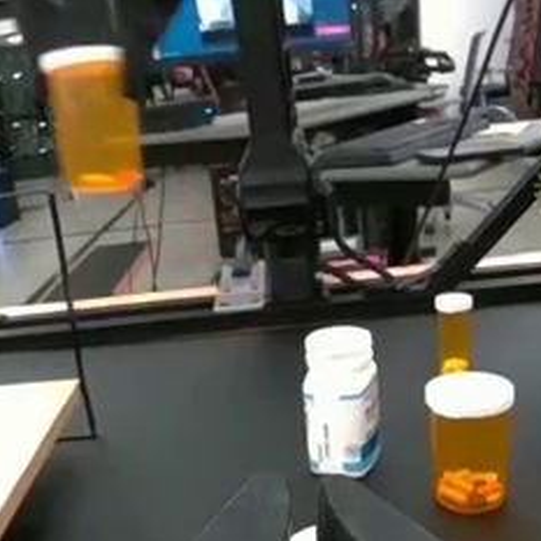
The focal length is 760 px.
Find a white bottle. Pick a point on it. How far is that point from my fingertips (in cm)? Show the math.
Where the fingertips would meet: at (297, 515), depth ~ 11.0 cm
White bottle: at (342, 388), depth ~ 43.8 cm
Forward = object depth - fingertip depth = 43.8 - 11.0 = 32.8 cm
Right of the fingertips ~ 5.7 cm
Down from the fingertips ~ -1.6 cm
Total distance = sqrt(forward**2 + right**2 + down**2) = sqrt(32.8**2 + 5.7**2 + (-1.6)**2) = 33.3 cm
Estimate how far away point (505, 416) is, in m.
0.39
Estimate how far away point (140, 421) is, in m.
0.58
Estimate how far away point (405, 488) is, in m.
0.44
